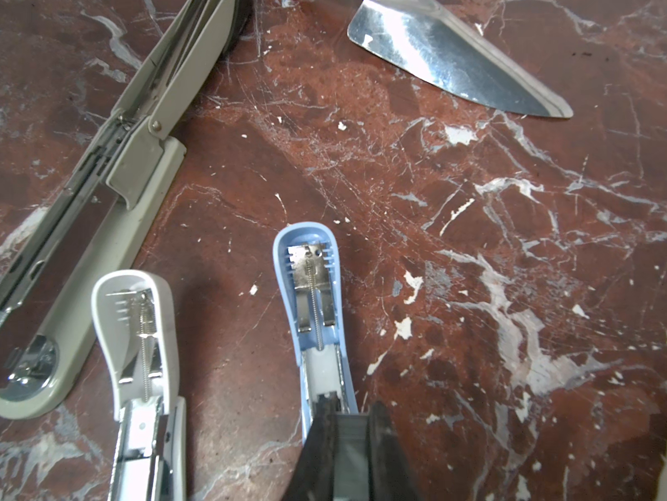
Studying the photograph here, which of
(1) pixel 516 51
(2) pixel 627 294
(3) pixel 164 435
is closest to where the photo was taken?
(3) pixel 164 435

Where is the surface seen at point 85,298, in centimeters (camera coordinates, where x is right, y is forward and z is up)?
(-12.6, 15.0, -2.3)

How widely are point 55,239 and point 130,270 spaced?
0.049 m

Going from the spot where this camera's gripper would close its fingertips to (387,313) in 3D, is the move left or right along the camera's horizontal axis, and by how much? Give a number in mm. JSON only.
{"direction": "right", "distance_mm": 25}

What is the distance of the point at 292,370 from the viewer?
0.468ft

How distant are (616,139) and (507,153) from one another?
0.075 meters

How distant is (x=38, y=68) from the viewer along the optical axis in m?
0.218

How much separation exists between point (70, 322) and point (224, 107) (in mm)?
146

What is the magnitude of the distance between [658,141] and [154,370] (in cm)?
31.8

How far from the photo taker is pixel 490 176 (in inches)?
6.78

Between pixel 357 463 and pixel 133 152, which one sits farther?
pixel 133 152

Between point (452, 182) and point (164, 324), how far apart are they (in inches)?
6.65

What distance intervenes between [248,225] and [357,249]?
0.215 ft

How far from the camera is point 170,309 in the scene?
132 mm

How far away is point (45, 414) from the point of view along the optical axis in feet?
0.469

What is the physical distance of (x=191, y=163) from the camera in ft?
0.606

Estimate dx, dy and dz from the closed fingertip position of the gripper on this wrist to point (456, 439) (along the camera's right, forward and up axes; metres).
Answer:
(0.054, 0.035, -0.032)

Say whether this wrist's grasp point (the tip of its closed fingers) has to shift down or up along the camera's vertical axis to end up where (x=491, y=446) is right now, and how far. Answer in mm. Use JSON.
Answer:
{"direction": "down", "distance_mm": 35}

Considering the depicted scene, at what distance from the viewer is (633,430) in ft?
0.413

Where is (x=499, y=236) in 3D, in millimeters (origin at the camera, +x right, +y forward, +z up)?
(97, 160, 8)

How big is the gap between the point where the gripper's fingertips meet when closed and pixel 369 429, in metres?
0.016

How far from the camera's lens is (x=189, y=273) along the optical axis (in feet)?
0.530

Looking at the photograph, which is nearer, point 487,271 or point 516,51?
point 487,271

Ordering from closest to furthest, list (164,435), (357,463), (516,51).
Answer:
(357,463), (164,435), (516,51)

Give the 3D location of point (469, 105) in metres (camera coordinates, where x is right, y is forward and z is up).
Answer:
(0.094, 0.191, 0.093)

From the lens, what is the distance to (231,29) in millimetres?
209
